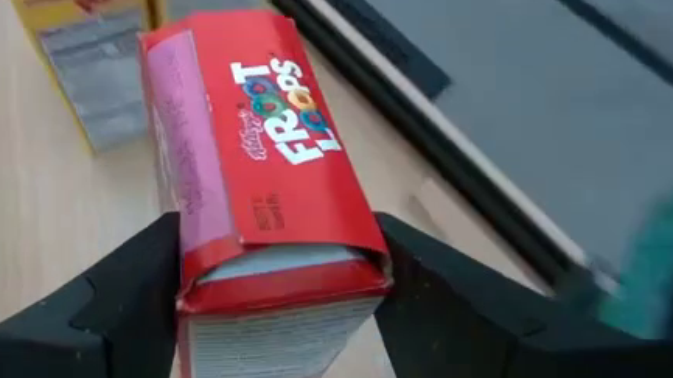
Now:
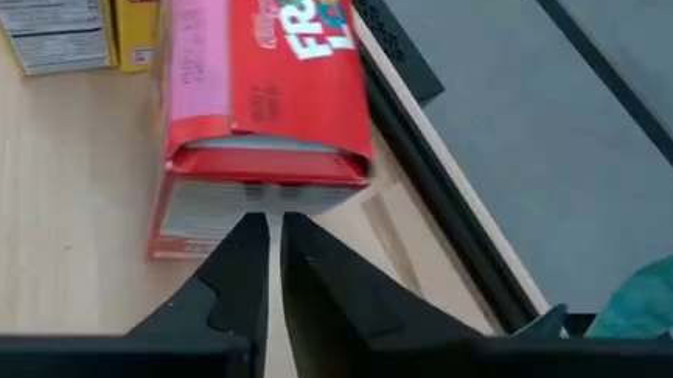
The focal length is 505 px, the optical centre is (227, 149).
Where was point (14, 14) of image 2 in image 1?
[86, 104]
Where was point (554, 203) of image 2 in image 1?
[589, 168]
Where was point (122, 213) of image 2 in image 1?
hidden
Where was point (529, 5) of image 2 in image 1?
out of view
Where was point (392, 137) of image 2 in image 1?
[413, 138]
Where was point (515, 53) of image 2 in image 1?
[515, 31]
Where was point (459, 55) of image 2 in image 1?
[460, 44]
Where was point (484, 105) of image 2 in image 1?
[496, 86]
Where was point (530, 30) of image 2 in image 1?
[525, 5]
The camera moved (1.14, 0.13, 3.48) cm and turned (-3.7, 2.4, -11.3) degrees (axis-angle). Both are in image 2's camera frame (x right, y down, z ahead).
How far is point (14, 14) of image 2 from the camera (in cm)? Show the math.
In image 1: (86, 104)
Lens distortion: small
Corrected for the turn = (86, 104) rotated by (3.7, -2.4, 11.3) degrees = (77, 41)
Shift in x = 77 − 14 = 63 px
Pixels from centre = 77 − 227 = -150 px
Depth = (focal length × move right − pixels from centre × move ahead) ÷ shift = (505 × 1.14 − (-150) × 3.48) ÷ 63 = (575.7 − (-522)) ÷ 63 = 1097.7 ÷ 63 = 17.4 cm
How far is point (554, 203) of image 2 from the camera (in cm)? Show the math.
In image 1: (589, 168)
Lens distortion: small
Corrected for the turn = (589, 168) rotated by (3.7, -2.4, 11.3) degrees = (549, 202)
Shift in x = 549 − 554 = -5 px, too small to triangulate
Depth ≈ 140.4 cm
